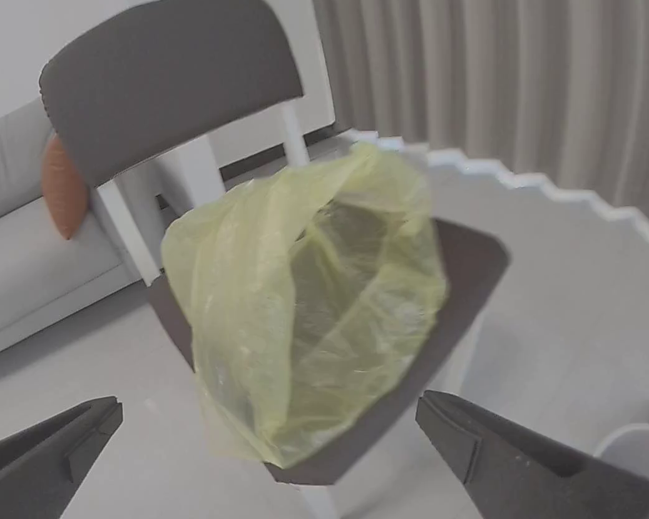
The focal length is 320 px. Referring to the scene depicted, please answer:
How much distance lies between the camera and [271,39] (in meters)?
0.466

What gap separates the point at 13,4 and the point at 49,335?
1467 millimetres

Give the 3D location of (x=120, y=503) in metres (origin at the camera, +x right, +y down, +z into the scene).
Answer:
(-0.416, 0.550, 0.522)

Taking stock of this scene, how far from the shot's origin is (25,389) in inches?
29.04

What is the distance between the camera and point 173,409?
719 millimetres

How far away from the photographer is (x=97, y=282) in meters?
0.864

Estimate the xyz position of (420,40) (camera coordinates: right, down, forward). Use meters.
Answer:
(0.518, -1.062, 1.413)

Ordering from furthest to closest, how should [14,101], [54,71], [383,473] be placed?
[14,101] → [383,473] → [54,71]

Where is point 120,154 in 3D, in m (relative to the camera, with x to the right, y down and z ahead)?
(-0.264, -0.139, 0.359)

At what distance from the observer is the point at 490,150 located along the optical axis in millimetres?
1494

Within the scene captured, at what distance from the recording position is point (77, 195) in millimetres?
718

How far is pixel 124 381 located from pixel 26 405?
371 millimetres

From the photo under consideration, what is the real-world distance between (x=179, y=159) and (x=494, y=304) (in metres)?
1.032

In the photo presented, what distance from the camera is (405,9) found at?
1.340 meters

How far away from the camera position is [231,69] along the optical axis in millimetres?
430

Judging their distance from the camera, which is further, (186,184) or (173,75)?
(186,184)

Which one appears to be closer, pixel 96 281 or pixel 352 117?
pixel 96 281

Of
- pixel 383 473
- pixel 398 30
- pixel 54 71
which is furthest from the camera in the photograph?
pixel 398 30

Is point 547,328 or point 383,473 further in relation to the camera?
point 547,328

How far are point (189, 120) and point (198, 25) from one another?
14.6cm

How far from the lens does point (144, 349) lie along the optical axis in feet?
2.875

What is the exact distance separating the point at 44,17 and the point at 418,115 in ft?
6.314

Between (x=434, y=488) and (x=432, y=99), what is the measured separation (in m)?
1.604
